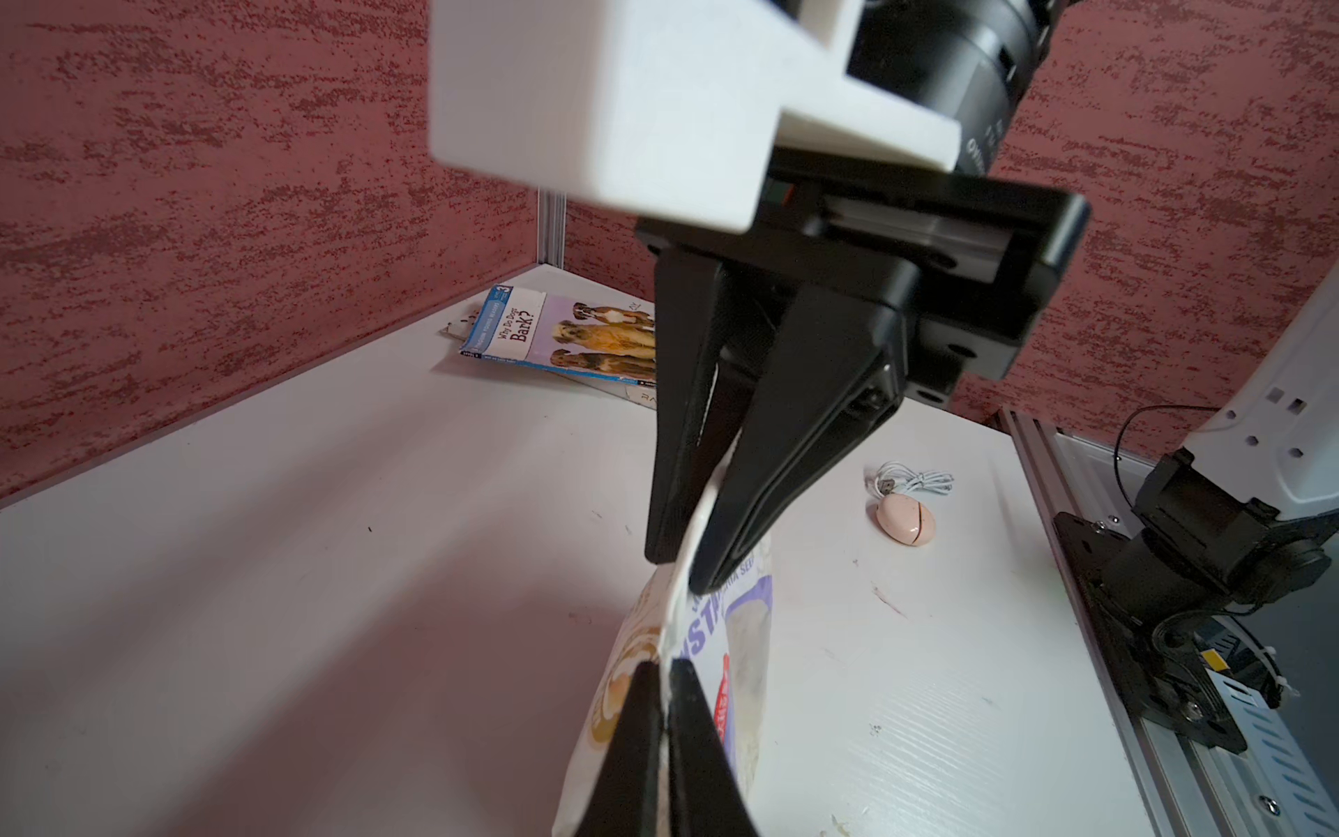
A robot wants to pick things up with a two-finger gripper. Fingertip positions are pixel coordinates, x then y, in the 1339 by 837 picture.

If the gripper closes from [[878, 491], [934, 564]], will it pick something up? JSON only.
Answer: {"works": true}

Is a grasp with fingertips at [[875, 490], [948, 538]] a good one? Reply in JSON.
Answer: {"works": false, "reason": "slips"}

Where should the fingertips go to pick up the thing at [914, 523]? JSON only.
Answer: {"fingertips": [[865, 501], [941, 552]]}

